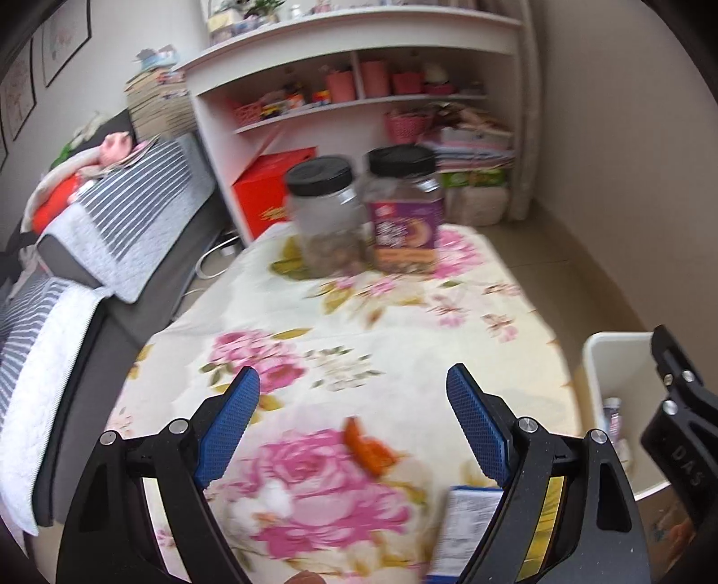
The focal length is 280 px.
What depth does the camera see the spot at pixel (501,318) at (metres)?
approximately 0.313 metres
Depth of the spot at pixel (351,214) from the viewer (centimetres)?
approximately 34.9 centimetres
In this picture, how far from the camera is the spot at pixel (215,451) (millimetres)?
approximately 68 millimetres
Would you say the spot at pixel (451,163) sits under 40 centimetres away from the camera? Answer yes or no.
no
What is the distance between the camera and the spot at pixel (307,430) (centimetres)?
approximately 25.9 centimetres
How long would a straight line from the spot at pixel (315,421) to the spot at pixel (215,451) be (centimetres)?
approximately 21.3 centimetres
